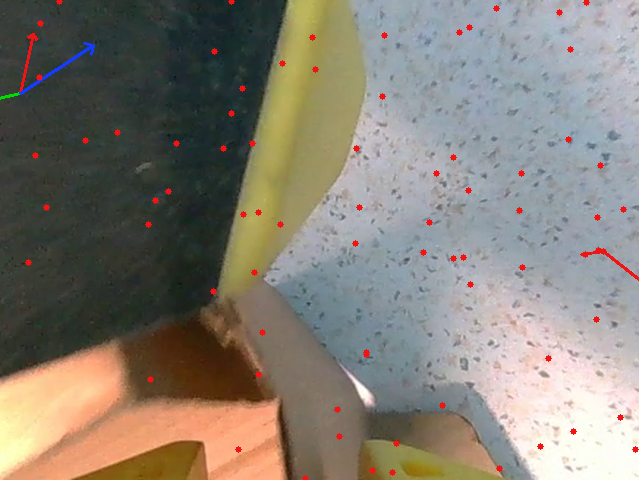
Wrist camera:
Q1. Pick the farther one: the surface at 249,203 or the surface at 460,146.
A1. surface at 460,146

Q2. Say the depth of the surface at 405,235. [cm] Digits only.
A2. 23.1

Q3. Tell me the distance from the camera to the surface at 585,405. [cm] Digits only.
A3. 21.1

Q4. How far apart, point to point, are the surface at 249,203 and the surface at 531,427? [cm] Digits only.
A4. 19.1

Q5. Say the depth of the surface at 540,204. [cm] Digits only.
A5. 22.9

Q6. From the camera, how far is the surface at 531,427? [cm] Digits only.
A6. 21.1

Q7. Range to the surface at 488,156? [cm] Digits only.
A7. 23.5

